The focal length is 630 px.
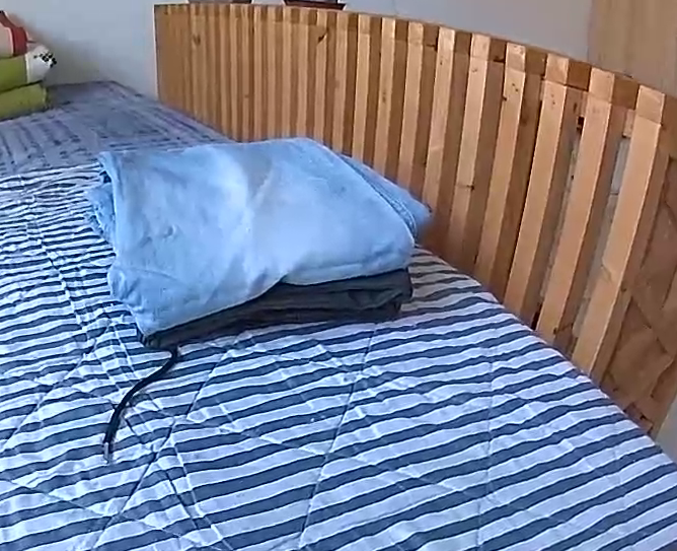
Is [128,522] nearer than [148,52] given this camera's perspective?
Yes

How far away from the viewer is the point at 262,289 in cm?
50.2

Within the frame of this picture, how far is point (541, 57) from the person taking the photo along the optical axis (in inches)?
23.21

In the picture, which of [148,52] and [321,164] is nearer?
[321,164]

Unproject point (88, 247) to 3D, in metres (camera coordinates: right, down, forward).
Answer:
(-0.278, -0.041, 0.676)

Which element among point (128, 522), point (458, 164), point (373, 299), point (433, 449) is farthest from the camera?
point (458, 164)

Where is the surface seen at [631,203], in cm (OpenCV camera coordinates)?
(26.4, -8.1, 52.1)

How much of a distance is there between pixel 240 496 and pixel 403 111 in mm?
615

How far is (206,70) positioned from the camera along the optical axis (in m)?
1.43

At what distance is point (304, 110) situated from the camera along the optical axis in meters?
1.06

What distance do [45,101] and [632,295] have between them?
4.920ft

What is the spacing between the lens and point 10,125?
1420mm

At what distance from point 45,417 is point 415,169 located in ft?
1.91

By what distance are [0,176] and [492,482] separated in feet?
2.93

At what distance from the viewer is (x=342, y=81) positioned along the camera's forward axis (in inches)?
37.44

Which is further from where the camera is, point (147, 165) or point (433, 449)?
point (147, 165)

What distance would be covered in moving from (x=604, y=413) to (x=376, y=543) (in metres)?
0.27

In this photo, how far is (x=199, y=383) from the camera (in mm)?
452

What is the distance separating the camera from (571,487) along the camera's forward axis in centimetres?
40.9

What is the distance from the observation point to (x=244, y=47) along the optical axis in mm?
1219

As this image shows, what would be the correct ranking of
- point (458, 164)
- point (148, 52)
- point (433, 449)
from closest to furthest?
point (433, 449)
point (458, 164)
point (148, 52)

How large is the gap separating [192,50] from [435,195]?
950 millimetres

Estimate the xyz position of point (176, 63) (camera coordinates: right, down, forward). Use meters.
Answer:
(-0.390, -0.590, 1.598)
